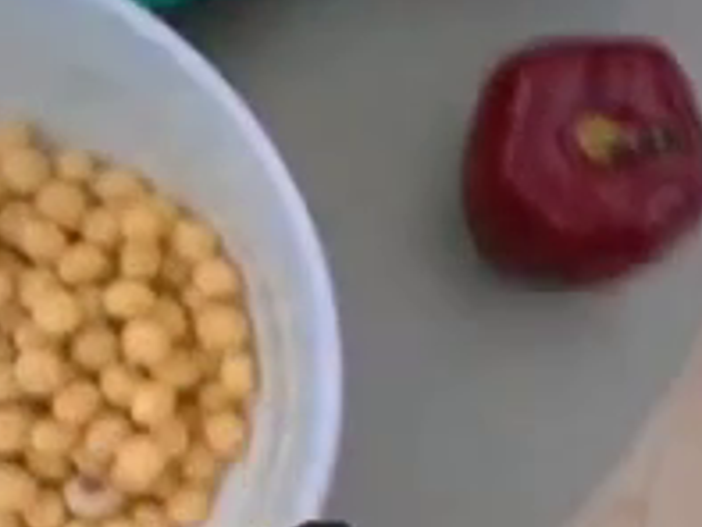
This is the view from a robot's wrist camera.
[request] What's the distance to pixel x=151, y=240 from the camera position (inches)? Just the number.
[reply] 12.1
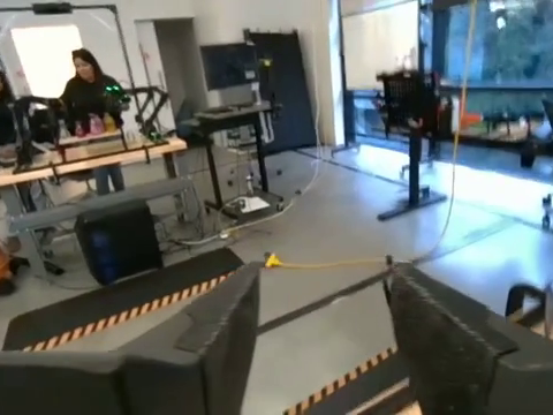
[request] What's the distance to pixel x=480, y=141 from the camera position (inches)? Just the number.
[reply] 83.4
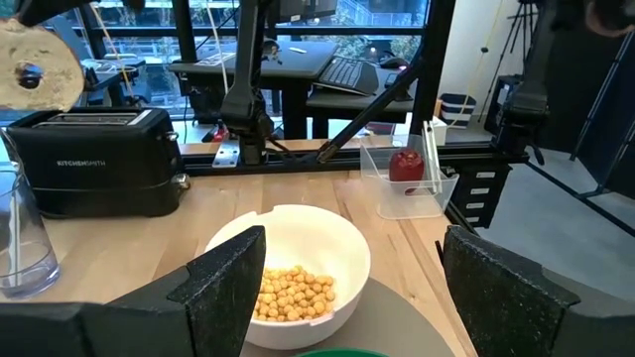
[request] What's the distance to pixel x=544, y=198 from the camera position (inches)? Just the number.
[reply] 86.7
